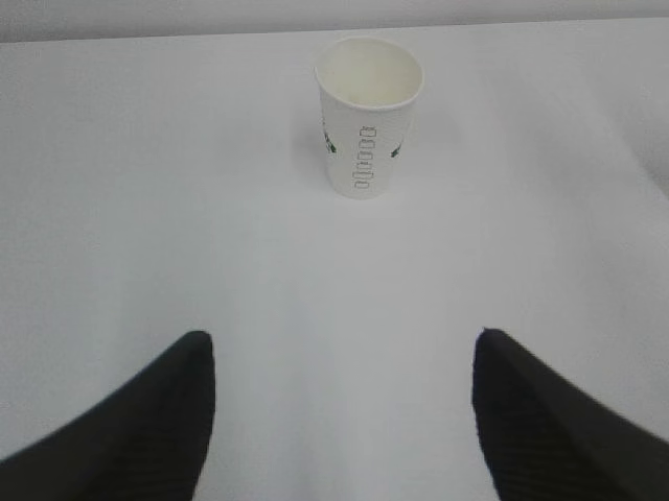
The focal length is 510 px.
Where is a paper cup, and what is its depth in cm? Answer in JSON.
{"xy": [370, 80], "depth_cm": 44.1}
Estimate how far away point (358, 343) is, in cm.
38.1
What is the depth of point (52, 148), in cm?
49.6
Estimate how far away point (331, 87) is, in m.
0.43
